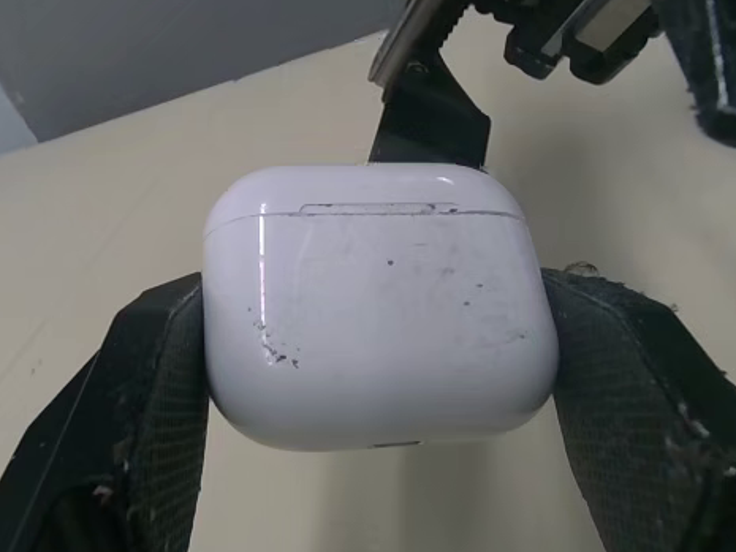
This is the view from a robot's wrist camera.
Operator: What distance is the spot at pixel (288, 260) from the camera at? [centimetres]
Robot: Somewhere near 8.5 centimetres.
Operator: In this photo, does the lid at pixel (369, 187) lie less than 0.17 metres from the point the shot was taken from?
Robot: yes
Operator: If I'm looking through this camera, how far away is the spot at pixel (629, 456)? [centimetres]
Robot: About 7.3 centimetres from the camera.
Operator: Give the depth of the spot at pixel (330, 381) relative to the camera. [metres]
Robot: Somewhere near 0.081 metres.
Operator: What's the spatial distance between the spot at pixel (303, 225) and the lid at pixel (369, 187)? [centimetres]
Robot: Straight line: 1.2 centimetres.
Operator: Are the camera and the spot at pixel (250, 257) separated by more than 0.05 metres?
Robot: yes
